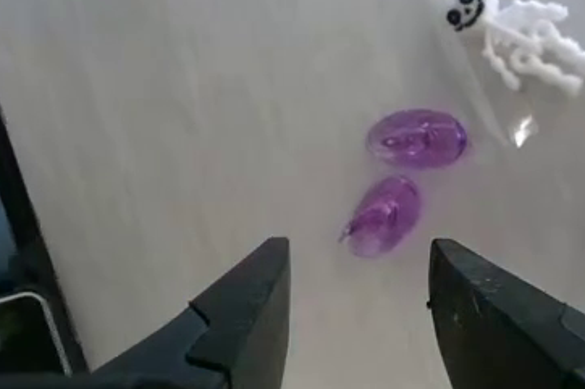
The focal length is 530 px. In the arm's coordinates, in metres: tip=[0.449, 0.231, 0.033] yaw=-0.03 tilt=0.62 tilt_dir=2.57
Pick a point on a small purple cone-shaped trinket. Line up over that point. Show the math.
Small purple cone-shaped trinket: at (387, 212)
Where the gripper would land: (415, 250)
Offset right in the image: about -0.007 m
Offset up in the image: about 0.009 m
Image right, in the arm's axes = (cos(yaw), sin(yaw)) = (cos(-0.03), sin(-0.03)) = (1.000, -0.030)
Image up, in the arm's axes = (-sin(yaw), cos(yaw)) = (0.030, 1.000)
Move = offset right * image right + offset up * image up = -0.007 * (1.000, -0.030) + 0.009 * (0.030, 1.000) = (-0.007, 0.009) m
Target = tip + move = (0.449, 0.231) + (-0.007, 0.009) = (0.442, 0.240) m
Length of the move = sqrt((-0.007)^2 + 0.009^2) = 0.011 m
Lined up before the move (within 0.02 m)? 0.011 < 0.02, so yes
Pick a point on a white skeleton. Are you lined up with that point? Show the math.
White skeleton: at (516, 28)
Where the gripper would land: (415, 250)
Offset right in the image: about 0.025 m
Offset up in the image: about 0.050 m
Image right, in the arm's axes = (cos(yaw), sin(yaw)) = (cos(-0.03), sin(-0.03)) = (1.000, -0.030)
Image up, in the arm's axes = (-sin(yaw), cos(yaw)) = (0.030, 1.000)
Move = offset right * image right + offset up * image up = 0.025 * (1.000, -0.030) + 0.050 * (0.030, 1.000) = (0.027, 0.049) m
Target = tip + move = (0.449, 0.231) + (0.027, 0.049) = (0.476, 0.280) m
Length of the move = sqrt(0.027^2 + 0.049^2) = 0.056 m
Lined up (within 0.02 m)? 0.056 >= 0.02, so no
